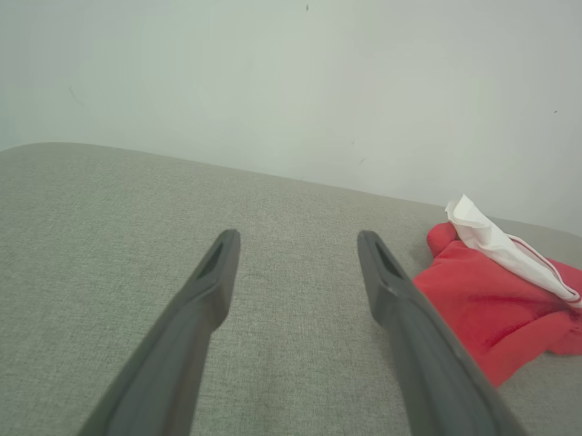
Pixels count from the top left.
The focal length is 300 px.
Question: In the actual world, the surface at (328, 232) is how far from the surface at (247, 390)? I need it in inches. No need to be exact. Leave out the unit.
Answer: 8

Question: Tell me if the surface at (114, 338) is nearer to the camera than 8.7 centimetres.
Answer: no

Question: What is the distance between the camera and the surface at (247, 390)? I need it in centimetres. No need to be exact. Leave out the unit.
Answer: 17

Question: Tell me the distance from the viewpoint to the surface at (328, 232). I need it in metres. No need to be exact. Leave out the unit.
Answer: 0.33

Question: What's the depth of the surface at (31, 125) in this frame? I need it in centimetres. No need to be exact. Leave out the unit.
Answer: 56

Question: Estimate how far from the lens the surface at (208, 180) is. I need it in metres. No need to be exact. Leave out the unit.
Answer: 0.39

